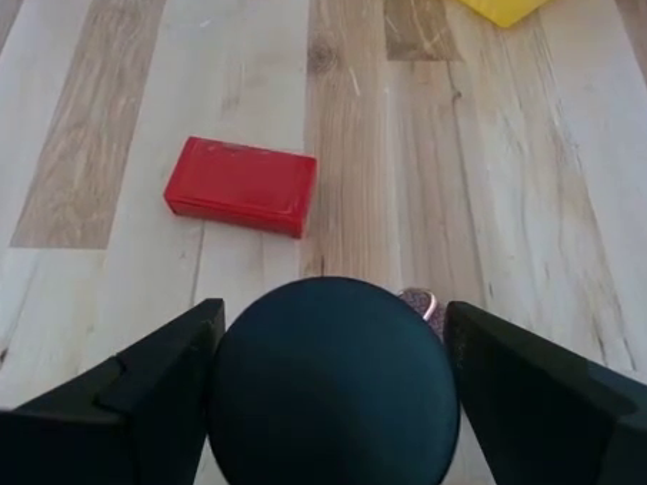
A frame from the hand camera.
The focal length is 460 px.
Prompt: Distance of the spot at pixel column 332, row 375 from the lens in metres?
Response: 0.085 m, roughly.

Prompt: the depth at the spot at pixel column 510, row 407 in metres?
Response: Close to 0.082 m.

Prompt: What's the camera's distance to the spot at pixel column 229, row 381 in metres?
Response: Maybe 0.085 m.

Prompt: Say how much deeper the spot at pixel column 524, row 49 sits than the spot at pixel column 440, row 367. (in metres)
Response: Close to 0.173 m.

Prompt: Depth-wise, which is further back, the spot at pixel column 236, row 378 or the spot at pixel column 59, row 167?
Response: It would be the spot at pixel column 59, row 167.

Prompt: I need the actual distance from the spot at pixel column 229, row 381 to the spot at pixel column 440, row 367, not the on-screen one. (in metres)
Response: Roughly 0.039 m in a straight line.

